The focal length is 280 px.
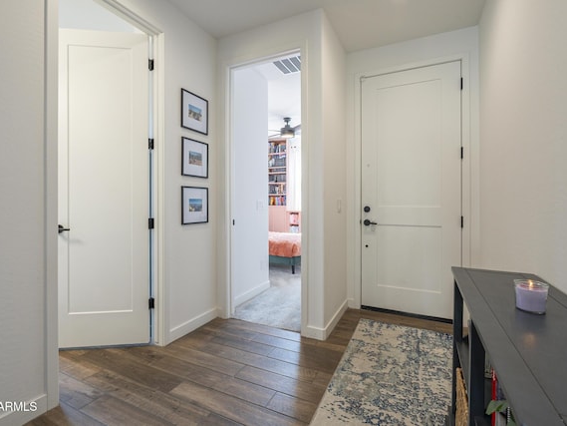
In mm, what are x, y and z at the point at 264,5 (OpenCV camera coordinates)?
(-151, -1636, 2209)

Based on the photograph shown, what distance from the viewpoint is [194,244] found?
2476 mm

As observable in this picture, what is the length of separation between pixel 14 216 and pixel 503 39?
290 centimetres

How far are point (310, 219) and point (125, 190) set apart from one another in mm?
1462

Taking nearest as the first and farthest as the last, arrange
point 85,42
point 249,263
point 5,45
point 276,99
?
point 5,45, point 85,42, point 249,263, point 276,99

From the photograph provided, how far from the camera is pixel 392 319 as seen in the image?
106 inches

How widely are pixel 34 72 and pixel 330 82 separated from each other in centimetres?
201

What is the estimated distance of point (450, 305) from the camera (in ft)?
8.57

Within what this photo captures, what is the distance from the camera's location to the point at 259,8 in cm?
225

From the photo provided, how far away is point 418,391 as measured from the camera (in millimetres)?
1633

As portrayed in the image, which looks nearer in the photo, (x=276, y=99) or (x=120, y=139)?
(x=120, y=139)

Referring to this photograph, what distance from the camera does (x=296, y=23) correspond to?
92.0 inches

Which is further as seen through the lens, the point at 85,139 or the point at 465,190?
the point at 465,190

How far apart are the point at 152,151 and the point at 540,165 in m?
2.34

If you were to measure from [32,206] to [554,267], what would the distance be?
236 cm

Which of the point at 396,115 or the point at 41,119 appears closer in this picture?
the point at 41,119

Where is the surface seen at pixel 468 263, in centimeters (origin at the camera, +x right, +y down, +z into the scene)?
(167, 46, 253)

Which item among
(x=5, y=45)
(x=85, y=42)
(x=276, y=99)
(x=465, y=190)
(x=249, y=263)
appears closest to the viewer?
(x=5, y=45)

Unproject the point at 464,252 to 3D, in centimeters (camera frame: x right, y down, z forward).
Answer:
(164, 36, 253)

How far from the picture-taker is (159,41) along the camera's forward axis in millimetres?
2142

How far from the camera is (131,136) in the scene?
83.8 inches

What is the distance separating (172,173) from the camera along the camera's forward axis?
2.24 metres

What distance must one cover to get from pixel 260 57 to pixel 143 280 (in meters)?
2.13
